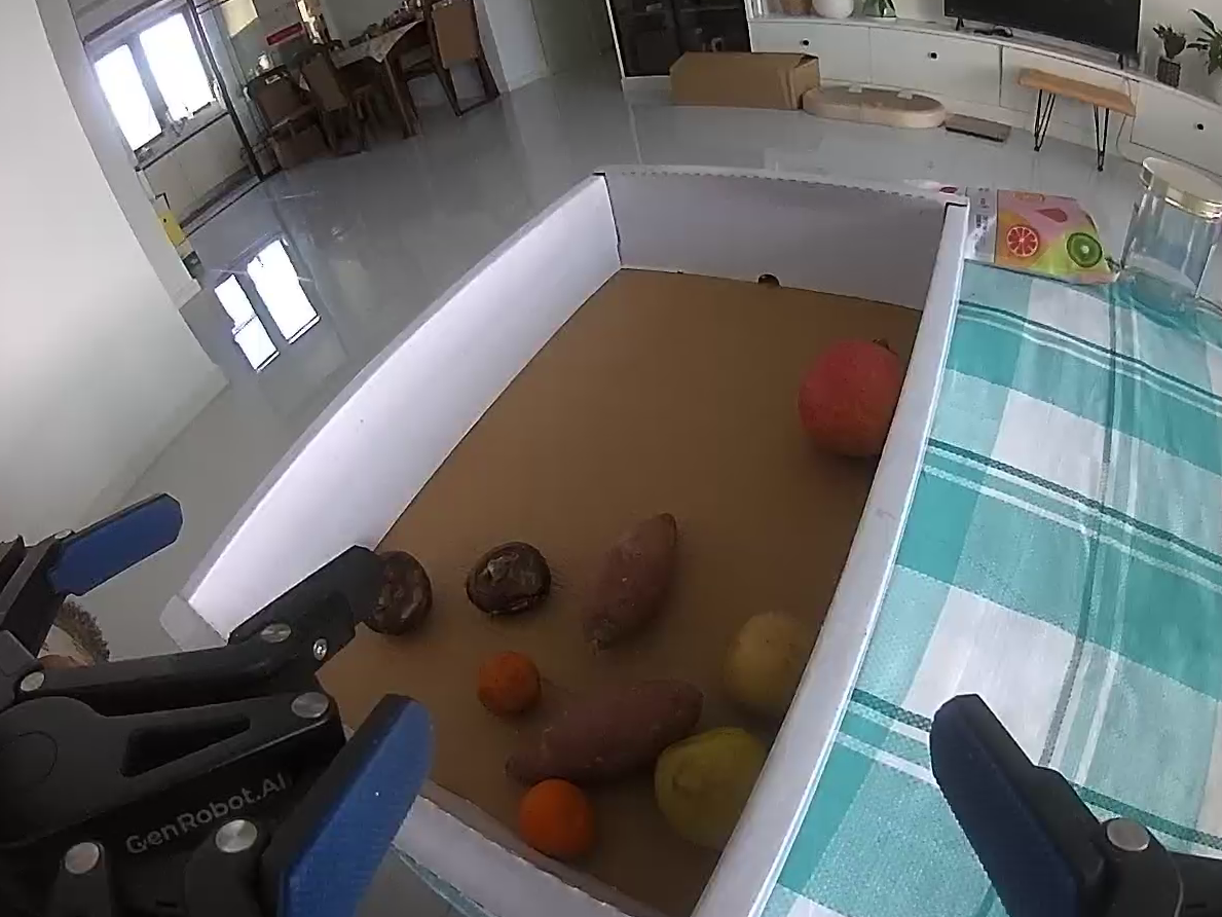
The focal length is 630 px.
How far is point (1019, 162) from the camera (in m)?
1.799
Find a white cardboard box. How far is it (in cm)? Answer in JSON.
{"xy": [893, 245], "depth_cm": 42.0}
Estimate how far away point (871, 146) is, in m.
1.970
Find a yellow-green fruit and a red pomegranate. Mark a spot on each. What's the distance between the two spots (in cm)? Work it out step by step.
Yellow-green fruit: at (705, 774), depth ≈ 22.8 cm
Red pomegranate: at (853, 383), depth ≈ 33.0 cm
Offset in the image plane ≈ 19.1 cm
Depth offset = 33.0 - 22.8 = 10.2 cm
Straight-line distance = √(offset in the image plane² + depth offset²) = √(19.1² + 10.2²) = 21.7 cm
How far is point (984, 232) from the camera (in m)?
0.482
